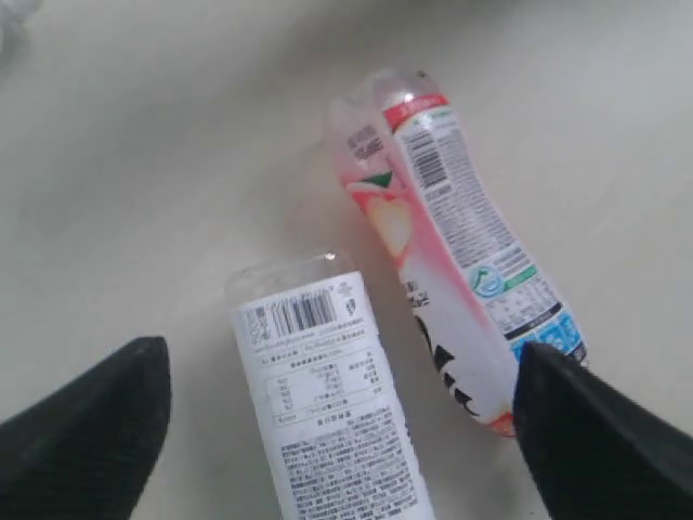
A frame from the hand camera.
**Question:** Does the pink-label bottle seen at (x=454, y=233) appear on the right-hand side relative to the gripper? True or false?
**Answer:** True.

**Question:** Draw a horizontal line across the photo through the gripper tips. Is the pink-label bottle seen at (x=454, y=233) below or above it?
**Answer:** Above.

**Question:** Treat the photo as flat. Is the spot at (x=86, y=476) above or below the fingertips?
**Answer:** Below.

